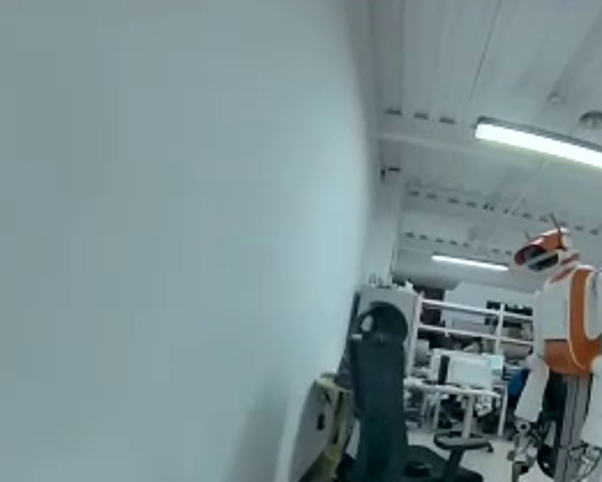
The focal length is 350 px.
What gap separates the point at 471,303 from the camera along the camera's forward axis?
4346 millimetres

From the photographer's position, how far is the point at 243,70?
938 mm

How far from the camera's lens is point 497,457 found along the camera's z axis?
2.501 metres

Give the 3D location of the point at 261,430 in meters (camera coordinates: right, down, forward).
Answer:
(-0.188, 0.708, 1.254)

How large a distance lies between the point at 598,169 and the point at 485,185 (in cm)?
124.0

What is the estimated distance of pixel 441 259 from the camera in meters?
4.381

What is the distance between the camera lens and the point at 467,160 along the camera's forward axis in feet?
10.536

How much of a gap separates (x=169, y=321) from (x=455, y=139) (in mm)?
2756

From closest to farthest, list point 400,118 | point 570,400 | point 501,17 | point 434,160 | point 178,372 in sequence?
1. point 178,372
2. point 570,400
3. point 501,17
4. point 400,118
5. point 434,160

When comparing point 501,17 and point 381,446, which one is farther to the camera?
point 501,17

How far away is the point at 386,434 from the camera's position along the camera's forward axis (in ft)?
3.619

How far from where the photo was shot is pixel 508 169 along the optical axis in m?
3.100

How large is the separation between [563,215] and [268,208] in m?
3.836

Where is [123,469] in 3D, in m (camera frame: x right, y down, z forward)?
(-0.377, 0.405, 0.595)

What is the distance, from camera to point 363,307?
9.536 feet

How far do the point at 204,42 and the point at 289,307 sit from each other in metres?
1.034

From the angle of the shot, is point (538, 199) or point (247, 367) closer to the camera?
point (247, 367)

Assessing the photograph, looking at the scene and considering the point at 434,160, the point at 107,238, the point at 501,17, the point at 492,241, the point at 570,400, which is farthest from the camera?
the point at 492,241

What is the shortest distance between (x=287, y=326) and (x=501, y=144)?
242.0cm

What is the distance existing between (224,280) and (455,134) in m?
2.545

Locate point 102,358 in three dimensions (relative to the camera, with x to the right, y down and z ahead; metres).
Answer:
(-0.353, 0.180, 0.587)

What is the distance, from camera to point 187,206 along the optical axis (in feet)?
2.672

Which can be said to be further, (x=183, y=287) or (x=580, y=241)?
(x=580, y=241)
